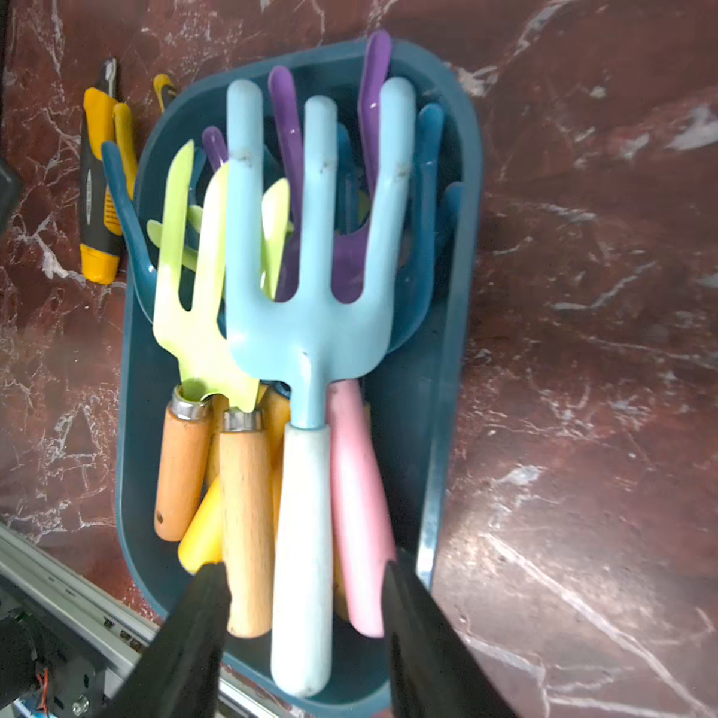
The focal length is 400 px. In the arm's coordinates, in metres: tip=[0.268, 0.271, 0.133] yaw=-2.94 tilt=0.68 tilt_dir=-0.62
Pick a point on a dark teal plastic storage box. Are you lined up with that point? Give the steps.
Dark teal plastic storage box: at (322, 66)
Going straight down, the gripper lands at: (421, 468)
Gap right in the image ≈ -0.022 m
Gap up in the image ≈ 0.155 m
Image right, in the arm's axes = (cos(yaw), sin(yaw)) = (cos(-2.94), sin(-2.94)) = (-0.980, -0.200)
Image up, in the arm's axes = (-sin(yaw), cos(yaw)) = (0.200, -0.980)
Move = gap right × image right + gap up × image up = -0.022 × (-0.980, -0.200) + 0.155 × (0.200, -0.980) = (0.053, -0.148) m
New position = tip + move = (0.268, 0.271) + (0.053, -0.148) = (0.321, 0.123) m
Distance to move = √(0.053² + (-0.148)²) = 0.157 m
Lined up (within 0.02 m)? 0.157 ≥ 0.02, so no
